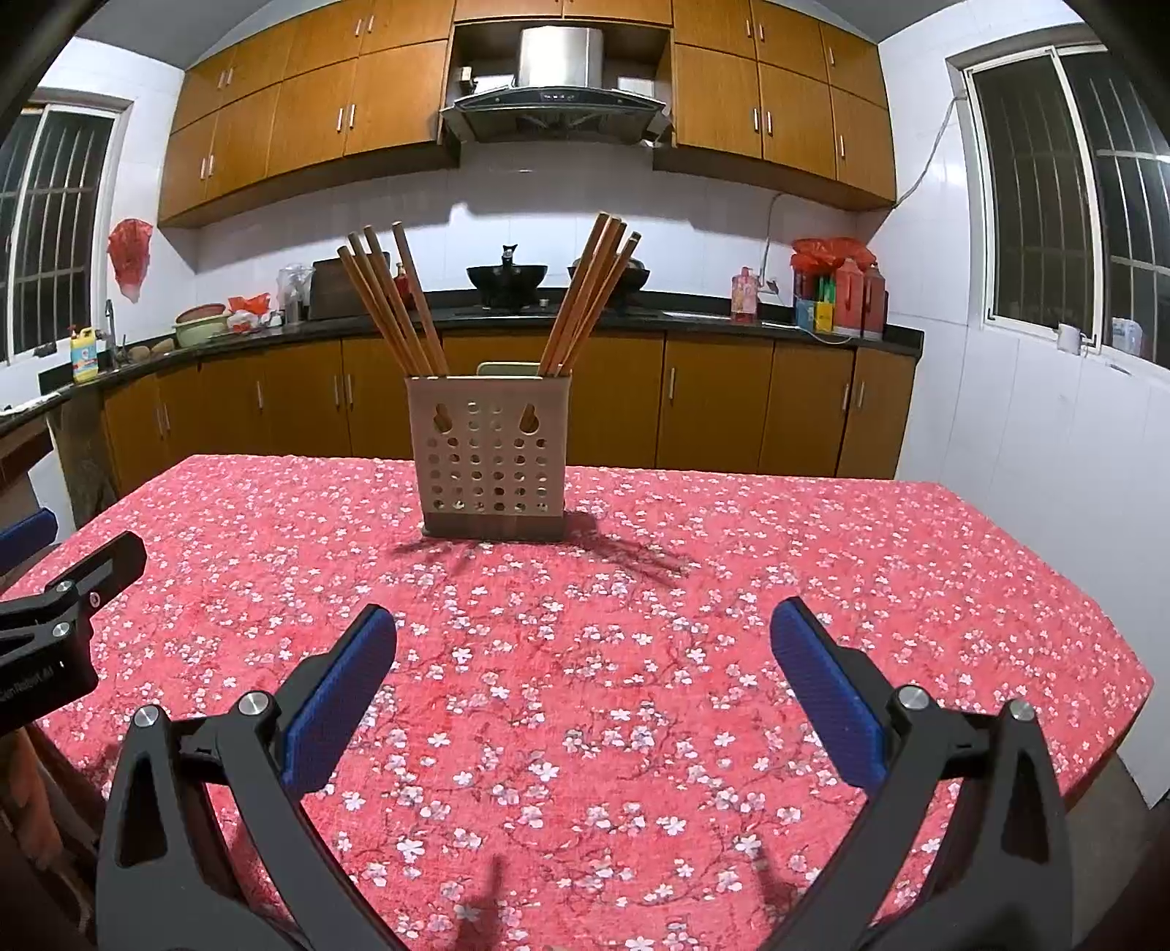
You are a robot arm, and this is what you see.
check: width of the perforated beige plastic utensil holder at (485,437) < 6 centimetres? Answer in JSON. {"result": false}
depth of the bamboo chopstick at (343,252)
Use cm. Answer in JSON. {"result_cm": 26.8}
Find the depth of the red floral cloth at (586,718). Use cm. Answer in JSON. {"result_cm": 21.7}
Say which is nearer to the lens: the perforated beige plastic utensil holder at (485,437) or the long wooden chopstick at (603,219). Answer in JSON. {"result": "long wooden chopstick"}
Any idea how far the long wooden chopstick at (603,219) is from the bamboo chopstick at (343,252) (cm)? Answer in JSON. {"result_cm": 19.0}
